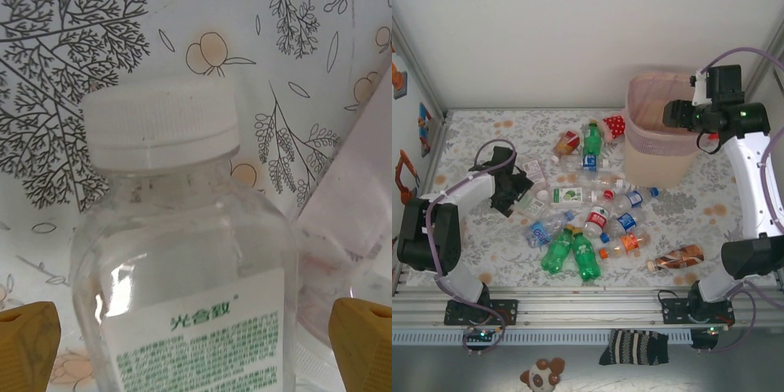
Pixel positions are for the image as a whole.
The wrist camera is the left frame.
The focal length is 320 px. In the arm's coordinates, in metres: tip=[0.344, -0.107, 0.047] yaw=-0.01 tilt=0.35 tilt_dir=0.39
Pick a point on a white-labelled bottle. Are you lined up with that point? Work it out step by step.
White-labelled bottle: pixel (182, 270)
Where the gripper would land: (194, 315)
Offset right in the picture ≈ -0.005 m
Offset up in the picture ≈ 0.019 m
Picture right, in the arm's axes = (cos(yaw), sin(yaw)) = (cos(-0.01), sin(-0.01)) = (1.000, -0.010)
Picture up, in the arm's axes = (-sin(yaw), cos(yaw)) = (0.010, 1.000)
Move = offset right × picture right + offset up × picture up = -0.005 × (1.000, -0.010) + 0.019 × (0.010, 1.000) = (-0.005, 0.019) m
Target = tip + move = (0.344, -0.107) + (-0.005, 0.019) = (0.339, -0.088) m
Distance to move = √((-0.005)² + 0.019²) = 0.01965 m
Lined up (within 0.02 m)? 0.01965 < 0.02, so yes
